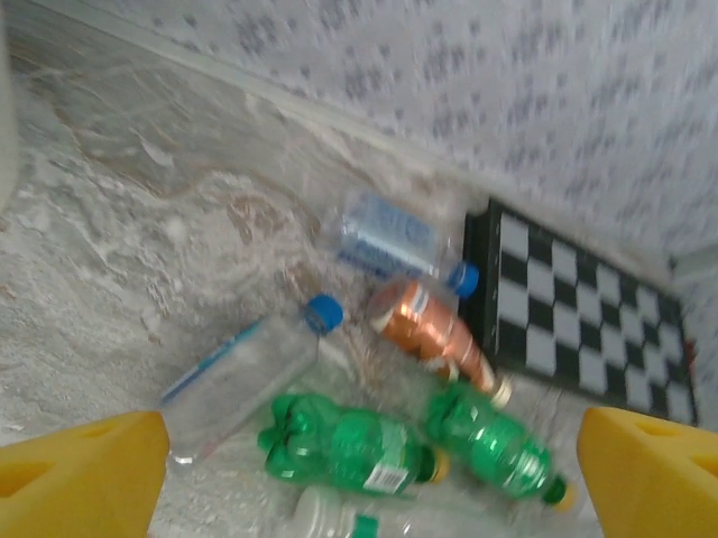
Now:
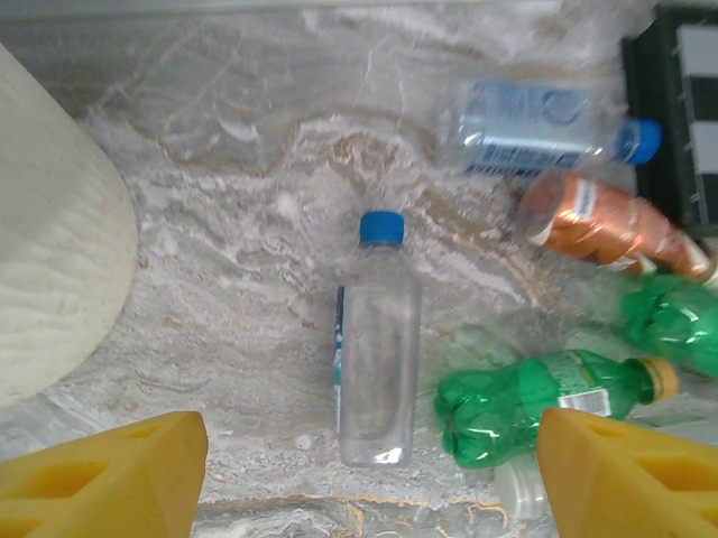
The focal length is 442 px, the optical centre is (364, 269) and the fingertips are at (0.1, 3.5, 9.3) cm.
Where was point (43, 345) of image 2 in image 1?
out of view
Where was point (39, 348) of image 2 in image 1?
out of view
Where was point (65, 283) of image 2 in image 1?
out of view
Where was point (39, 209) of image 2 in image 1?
out of view
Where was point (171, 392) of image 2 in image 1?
out of view
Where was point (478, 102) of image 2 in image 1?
[360, 208]
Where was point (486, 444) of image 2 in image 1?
[301, 463]
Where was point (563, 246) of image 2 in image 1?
[396, 337]
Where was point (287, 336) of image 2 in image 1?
[129, 345]
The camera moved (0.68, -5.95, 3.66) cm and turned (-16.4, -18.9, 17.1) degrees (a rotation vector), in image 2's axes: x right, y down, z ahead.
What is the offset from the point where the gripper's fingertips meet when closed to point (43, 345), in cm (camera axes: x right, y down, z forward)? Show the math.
Match in image 1: out of view, so can't triangulate
Depth ≈ 23.0 cm
Right of the camera ≈ -17.0 cm
Down from the camera ≈ 4.0 cm
Offset = (right, down, depth) − fingertips = (-17.0, 4.0, 23.0) − (0.1, 3.5, 9.3) = (-17.1, 0.5, 13.7) cm
Would the fingertips close on that exact spot? no
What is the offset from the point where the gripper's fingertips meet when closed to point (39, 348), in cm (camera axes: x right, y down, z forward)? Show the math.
Match in image 1: out of view, so can't triangulate
Depth ≈ 22.9 cm
Right of the camera ≈ -17.1 cm
Down from the camera ≈ 4.1 cm
Offset = (right, down, depth) − fingertips = (-17.1, 4.1, 22.9) − (0.1, 3.5, 9.3) = (-17.2, 0.6, 13.6) cm
Would the fingertips close on that exact spot? no
